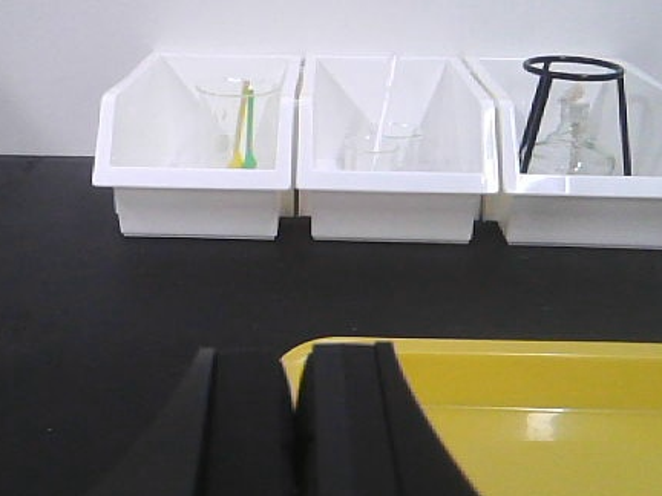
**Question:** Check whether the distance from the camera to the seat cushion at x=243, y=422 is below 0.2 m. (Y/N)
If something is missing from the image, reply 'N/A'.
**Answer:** N/A

**Question:** Would pixel x=590, y=493 be farther from the viewpoint than pixel x=294, y=179? (Y/N)
**Answer:** N

**Question:** What's the z-distance of the yellow tray at x=599, y=475 from the camera? If something is missing from the image, reply 'N/A'.
**Answer:** Its depth is about 0.376 m.

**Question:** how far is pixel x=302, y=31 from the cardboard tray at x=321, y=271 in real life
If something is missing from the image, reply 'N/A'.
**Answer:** N/A

